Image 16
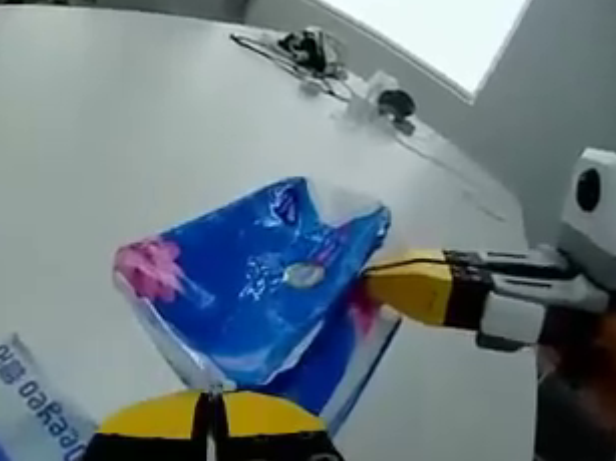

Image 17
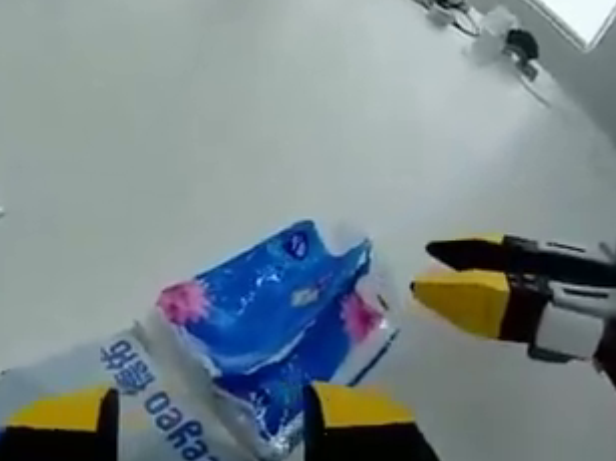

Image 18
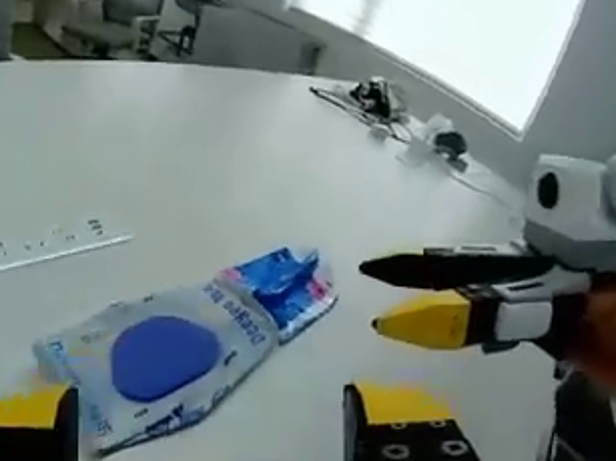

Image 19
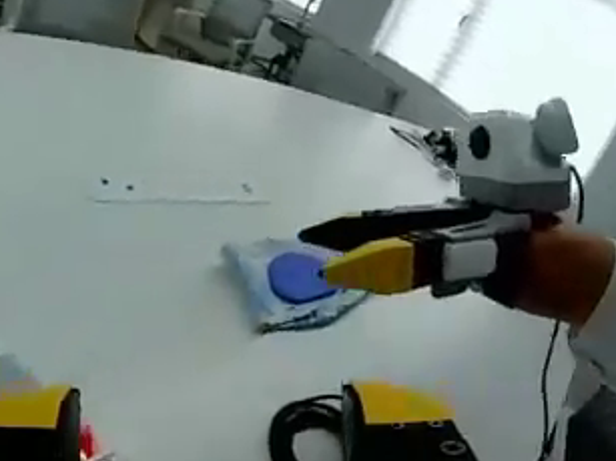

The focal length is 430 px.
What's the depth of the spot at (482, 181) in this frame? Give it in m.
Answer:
0.267 metres
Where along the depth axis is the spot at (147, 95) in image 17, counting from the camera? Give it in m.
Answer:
0.315 metres
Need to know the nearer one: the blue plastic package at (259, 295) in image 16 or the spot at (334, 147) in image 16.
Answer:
the blue plastic package at (259, 295) in image 16
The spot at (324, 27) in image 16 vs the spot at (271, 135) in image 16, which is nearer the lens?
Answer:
the spot at (271, 135) in image 16
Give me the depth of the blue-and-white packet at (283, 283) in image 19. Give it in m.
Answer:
0.490 metres
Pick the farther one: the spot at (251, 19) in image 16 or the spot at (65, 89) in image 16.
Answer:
the spot at (251, 19) in image 16
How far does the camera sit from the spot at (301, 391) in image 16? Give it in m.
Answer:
0.155 metres
